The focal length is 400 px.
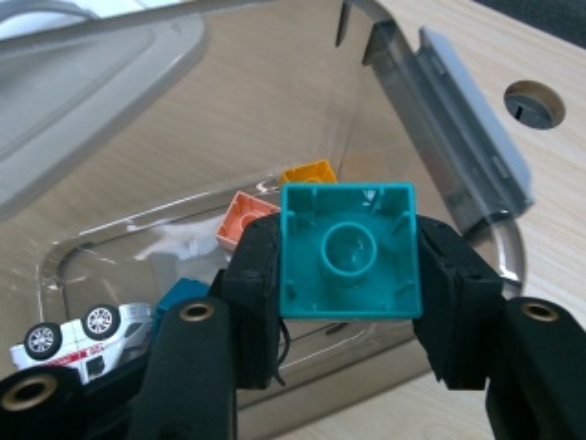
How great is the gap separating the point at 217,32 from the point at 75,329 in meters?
0.155

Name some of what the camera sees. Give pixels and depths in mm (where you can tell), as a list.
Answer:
- teal brick [348, 259]: 95 mm
- white toy car [74, 336]: 196 mm
- blue brick [178, 296]

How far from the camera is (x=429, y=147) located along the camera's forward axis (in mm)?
153

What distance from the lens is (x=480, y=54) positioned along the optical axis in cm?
33.2

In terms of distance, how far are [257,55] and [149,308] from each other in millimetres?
141

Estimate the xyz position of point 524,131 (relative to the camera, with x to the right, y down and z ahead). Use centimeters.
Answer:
(18.0, -6.9, 30.0)

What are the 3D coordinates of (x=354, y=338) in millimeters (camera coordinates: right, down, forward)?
(37, 71, 237)

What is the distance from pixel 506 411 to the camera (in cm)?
6.5

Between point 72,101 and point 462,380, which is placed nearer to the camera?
point 462,380

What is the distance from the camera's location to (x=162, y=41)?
17.2 cm

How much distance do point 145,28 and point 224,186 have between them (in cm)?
12.8

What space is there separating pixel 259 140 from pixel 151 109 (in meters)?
0.071

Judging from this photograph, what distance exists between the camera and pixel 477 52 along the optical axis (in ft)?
1.091

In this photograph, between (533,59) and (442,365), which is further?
(533,59)

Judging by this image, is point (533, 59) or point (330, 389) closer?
point (330, 389)

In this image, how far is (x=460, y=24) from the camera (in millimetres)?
346

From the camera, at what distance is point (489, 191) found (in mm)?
134

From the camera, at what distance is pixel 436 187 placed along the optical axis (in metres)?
0.155
